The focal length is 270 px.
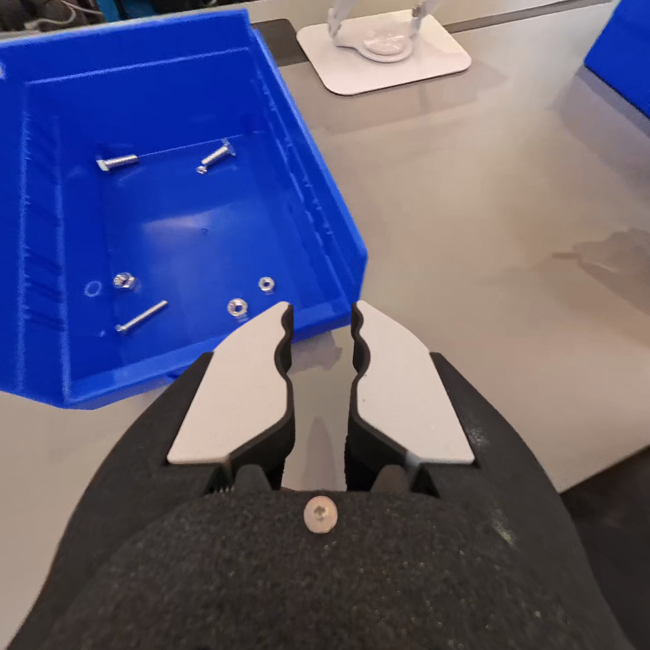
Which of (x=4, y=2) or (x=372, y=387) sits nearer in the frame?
(x=372, y=387)

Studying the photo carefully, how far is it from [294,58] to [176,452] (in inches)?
20.89

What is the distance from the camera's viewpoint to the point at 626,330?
0.258 meters

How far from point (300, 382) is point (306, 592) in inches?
7.63

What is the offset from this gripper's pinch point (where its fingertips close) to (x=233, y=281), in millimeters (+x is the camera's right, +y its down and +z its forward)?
(-87, -32, 119)

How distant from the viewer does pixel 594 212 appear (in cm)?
30.9

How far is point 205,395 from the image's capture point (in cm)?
7.7

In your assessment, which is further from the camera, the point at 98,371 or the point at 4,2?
the point at 4,2

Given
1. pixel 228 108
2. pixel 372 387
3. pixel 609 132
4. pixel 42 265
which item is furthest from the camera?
pixel 609 132

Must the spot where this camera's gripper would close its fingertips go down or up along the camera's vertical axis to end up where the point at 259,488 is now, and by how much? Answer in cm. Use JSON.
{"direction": "down", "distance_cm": 4.3}

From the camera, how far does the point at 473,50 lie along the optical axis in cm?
41.4

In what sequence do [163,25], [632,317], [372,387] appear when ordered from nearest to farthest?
[372,387] < [163,25] < [632,317]

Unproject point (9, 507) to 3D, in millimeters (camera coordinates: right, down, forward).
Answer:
(-227, 131, 196)

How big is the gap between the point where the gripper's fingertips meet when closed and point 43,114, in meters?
0.327

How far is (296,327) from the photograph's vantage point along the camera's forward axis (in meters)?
0.194

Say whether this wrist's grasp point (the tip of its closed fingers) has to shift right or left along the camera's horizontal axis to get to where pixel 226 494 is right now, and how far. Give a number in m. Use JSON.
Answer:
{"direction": "left", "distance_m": 0.018}

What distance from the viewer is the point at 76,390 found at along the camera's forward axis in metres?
0.176

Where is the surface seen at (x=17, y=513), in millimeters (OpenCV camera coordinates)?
(-219, 134, 195)

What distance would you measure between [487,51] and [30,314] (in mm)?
642

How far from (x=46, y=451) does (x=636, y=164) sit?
0.681m

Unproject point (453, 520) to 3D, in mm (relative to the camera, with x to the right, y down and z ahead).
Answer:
(23, 34, 48)

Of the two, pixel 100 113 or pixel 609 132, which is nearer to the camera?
pixel 100 113

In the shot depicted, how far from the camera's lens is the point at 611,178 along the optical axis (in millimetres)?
327

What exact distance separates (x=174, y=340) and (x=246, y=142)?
0.252 metres

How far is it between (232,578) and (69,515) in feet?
0.814

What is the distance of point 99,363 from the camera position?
0.681 feet

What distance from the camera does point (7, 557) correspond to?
186 mm
